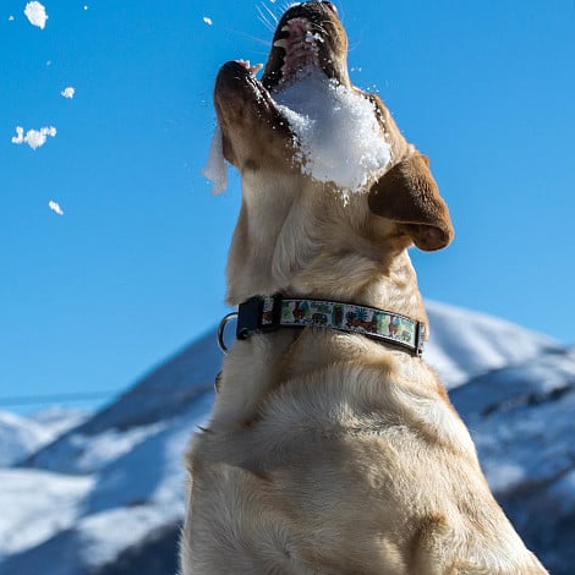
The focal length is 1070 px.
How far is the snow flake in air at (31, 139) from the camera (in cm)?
320.7
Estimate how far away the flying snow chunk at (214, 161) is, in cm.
323.0
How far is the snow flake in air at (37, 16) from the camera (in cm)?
314.3
